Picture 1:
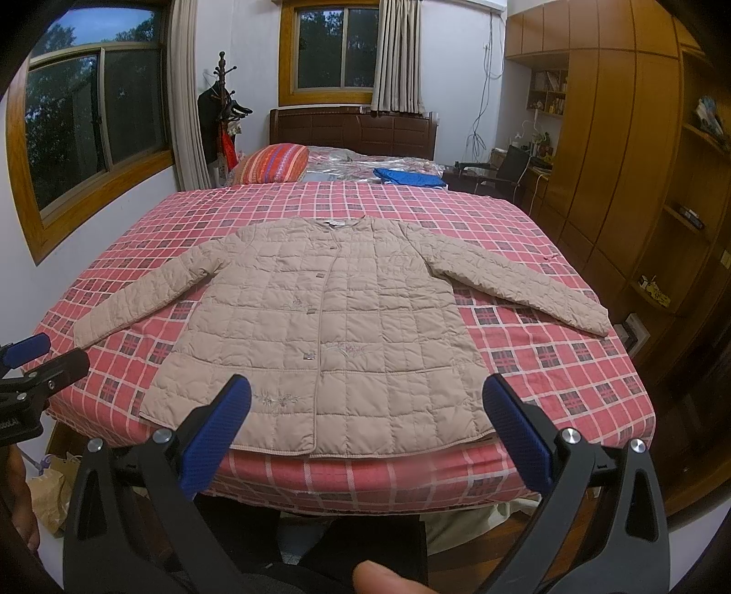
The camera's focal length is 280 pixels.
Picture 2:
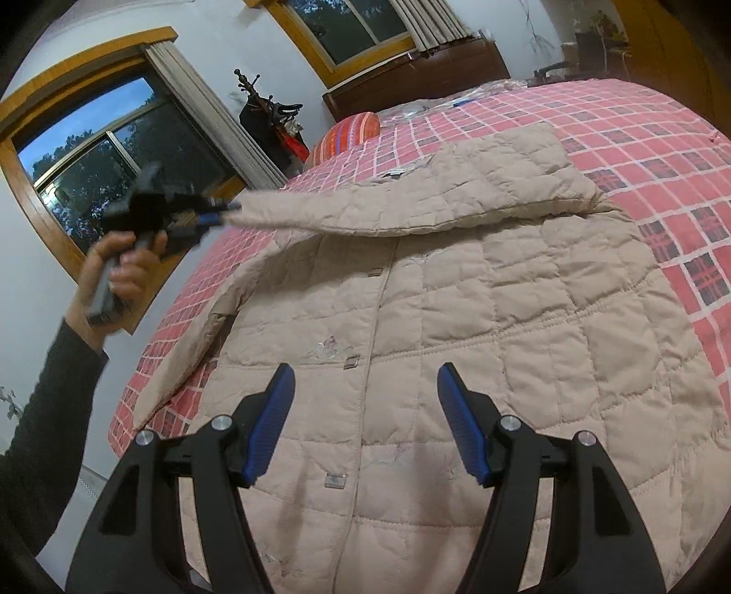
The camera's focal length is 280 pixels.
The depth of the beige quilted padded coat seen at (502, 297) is 18.0 centimeters.
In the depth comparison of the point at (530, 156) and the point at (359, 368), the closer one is the point at (359, 368).
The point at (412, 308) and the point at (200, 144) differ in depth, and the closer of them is the point at (412, 308).
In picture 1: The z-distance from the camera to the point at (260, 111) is 246.2 centimeters.
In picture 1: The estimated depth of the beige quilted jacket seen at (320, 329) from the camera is 43.3 centimeters.
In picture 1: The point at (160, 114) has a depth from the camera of 141.1 centimeters.
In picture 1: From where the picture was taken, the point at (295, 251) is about 60.1 centimeters away.
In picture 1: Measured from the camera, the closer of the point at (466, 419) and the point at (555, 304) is the point at (466, 419).
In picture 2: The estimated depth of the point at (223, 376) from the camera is 29.0 centimeters.
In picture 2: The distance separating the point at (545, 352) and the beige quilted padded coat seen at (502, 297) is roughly 5.2 centimeters.
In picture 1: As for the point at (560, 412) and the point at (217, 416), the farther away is the point at (560, 412).
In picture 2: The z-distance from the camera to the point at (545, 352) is 14.1 centimeters.
